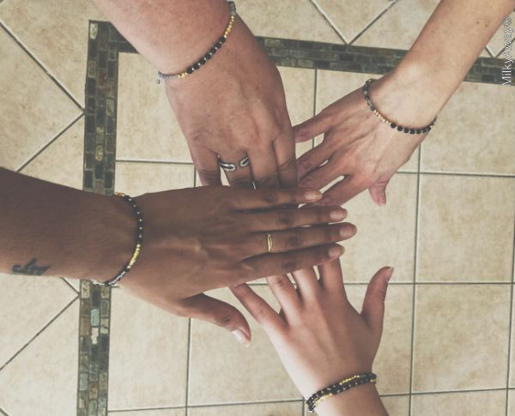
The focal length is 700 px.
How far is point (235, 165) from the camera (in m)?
0.527
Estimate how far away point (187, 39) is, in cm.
47.7
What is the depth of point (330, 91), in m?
0.746
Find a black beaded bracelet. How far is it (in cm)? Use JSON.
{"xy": [137, 242], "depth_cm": 44.7}
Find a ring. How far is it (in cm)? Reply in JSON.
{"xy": [233, 165], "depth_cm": 52.7}
